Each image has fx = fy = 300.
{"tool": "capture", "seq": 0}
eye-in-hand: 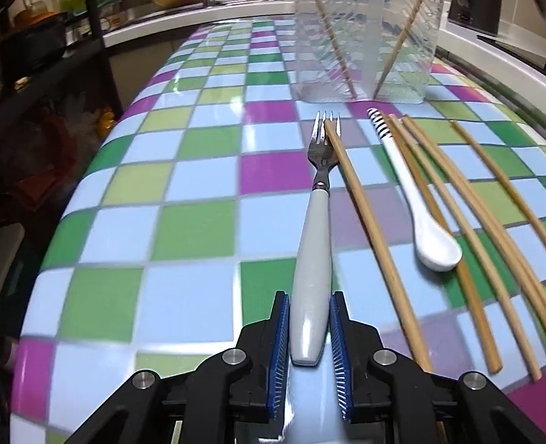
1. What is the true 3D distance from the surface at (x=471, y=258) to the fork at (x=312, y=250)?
91 mm
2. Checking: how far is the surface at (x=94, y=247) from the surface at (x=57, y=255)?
34 mm
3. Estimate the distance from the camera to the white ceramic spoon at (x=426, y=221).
148 mm
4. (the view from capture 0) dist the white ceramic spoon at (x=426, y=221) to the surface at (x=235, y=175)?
126 mm
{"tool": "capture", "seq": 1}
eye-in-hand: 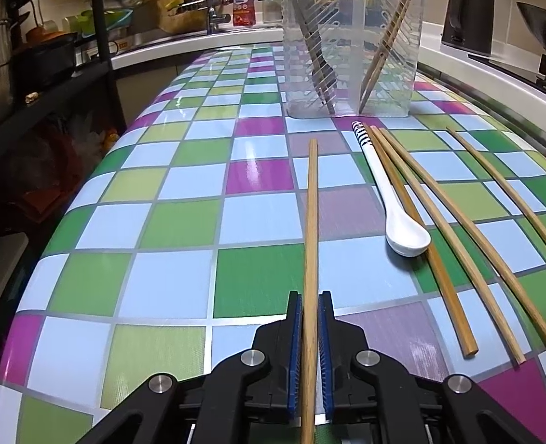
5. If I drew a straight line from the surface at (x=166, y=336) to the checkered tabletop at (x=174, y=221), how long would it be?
81 mm
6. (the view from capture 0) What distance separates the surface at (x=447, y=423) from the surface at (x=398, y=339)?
58 mm
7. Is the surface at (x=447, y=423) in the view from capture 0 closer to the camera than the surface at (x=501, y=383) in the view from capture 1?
Yes
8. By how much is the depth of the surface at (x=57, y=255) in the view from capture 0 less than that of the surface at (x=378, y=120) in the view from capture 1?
131 mm
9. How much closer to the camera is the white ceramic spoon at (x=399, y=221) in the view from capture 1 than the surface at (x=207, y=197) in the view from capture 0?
34 mm
